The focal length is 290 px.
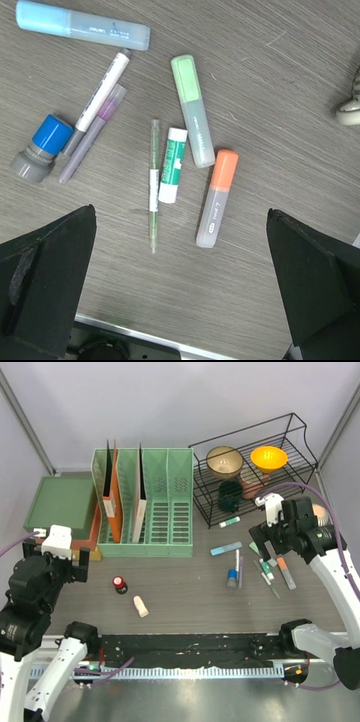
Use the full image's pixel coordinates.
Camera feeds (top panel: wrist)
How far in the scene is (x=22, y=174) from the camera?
0.278 metres

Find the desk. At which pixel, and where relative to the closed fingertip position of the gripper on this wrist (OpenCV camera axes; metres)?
(282, 90), offset (0.116, -0.120, 0.181)

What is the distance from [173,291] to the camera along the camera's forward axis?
37.0 centimetres

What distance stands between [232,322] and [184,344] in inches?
2.84

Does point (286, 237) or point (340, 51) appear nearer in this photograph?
point (286, 237)

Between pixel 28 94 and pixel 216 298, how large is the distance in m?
0.323

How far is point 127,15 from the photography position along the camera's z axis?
0.941 feet

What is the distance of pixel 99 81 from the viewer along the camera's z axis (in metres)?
0.297

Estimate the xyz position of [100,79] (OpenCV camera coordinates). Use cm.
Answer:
(-8.1, -10.2, 29.7)

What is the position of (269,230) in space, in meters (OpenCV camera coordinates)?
(0.044, 0.024, 0.143)

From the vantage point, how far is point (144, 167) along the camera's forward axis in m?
0.326

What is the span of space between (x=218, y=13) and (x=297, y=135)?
0.162 m

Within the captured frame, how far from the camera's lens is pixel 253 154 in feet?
1.126

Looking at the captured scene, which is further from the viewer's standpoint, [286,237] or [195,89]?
[195,89]

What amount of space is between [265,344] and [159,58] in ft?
1.329

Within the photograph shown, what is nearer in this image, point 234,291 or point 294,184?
point 294,184

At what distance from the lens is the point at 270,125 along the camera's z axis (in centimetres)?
33.8

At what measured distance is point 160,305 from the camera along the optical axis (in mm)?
372
